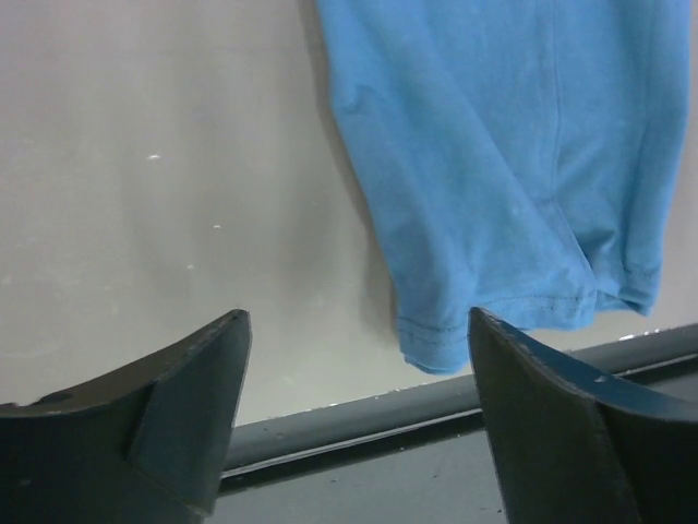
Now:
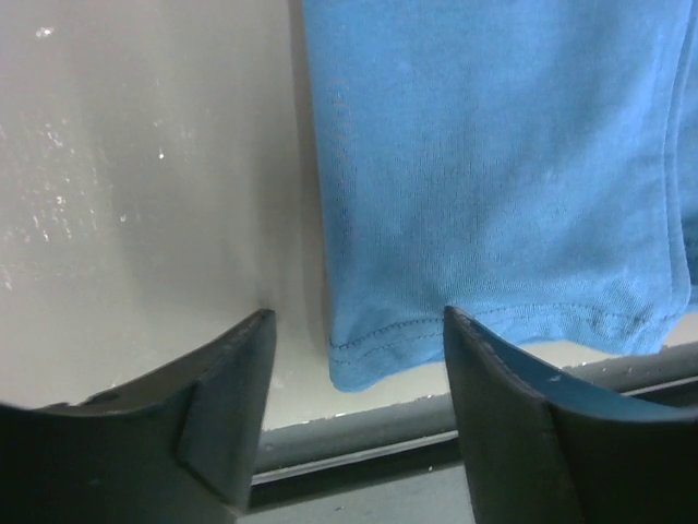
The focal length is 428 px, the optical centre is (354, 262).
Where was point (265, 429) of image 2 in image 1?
[279, 415]
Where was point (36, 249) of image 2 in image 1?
[132, 286]
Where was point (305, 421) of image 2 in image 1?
[308, 410]
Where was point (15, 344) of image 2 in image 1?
[111, 352]
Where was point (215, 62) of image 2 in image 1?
[251, 168]
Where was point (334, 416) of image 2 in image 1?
[328, 405]
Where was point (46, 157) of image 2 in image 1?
[144, 228]
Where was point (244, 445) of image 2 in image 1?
on the gripper
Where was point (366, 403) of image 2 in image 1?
[352, 395]
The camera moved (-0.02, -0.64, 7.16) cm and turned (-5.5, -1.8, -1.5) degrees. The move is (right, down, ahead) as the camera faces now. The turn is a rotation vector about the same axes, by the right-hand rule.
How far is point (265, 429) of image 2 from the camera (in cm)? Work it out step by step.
In image 1: (279, 415)
Lens distortion: small
Corrected for the turn = (279, 415) rotated by (5.5, 1.8, 1.5) degrees = (291, 368)
Shift in y = 368 - 429 = -61 px
Pixels from centre = 368 - 262 = 106 px
Depth = (focal length * move down - pixels from centre * move ahead) / shift = (428 * (-0.64) - 106 * 7.16) / (-61) = (-273.92 - 758.96) / (-61) = -1032.88 / (-61) = 16.9 cm
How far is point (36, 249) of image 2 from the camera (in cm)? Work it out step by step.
In image 1: (132, 286)
Lens distortion: small
Corrected for the turn = (132, 286) rotated by (5.5, 1.8, 1.5) degrees = (149, 239)
Shift in x = 149 - 36 = 113 px
Pixels from centre = 149 - 354 = -205 px
Depth = (focal length * move right - pixels from centre * move ahead) / shift = (428 * (-0.02) - (-205) * 7.16) / 113 = (-8.56 - (-1467.8)) / 113 = 1459.24 / 113 = 12.9 cm
